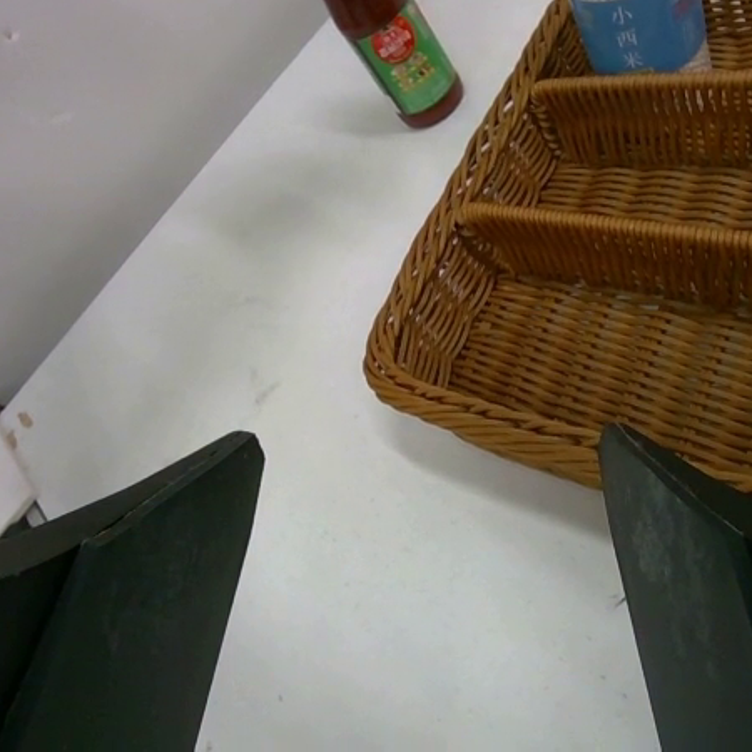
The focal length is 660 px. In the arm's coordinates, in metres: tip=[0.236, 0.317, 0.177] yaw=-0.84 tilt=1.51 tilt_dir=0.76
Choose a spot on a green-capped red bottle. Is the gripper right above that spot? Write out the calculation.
Green-capped red bottle: pixel (375, 12)
Going straight down, the gripper lands at: (617, 605)
Offset right in the picture ≈ -0.068 m
Offset up in the picture ≈ 0.345 m
Picture right, in the arm's axes = (cos(yaw), sin(yaw)) = (cos(-0.84), sin(-0.84)) = (0.667, -0.745)
Picture up, in the arm's axes = (-sin(yaw), cos(yaw)) = (0.745, 0.667)
Move = offset right * picture right + offset up * picture up = -0.068 * (0.667, -0.745) + 0.345 * (0.745, 0.667) = (0.212, 0.281) m
Goal = tip + move = (0.236, 0.317) + (0.212, 0.281) = (0.448, 0.598) m
Distance to move = sqrt(0.212^2 + 0.281^2) = 0.352 m
Lined up (within 0.02 m)? 0.352 >= 0.02, so no
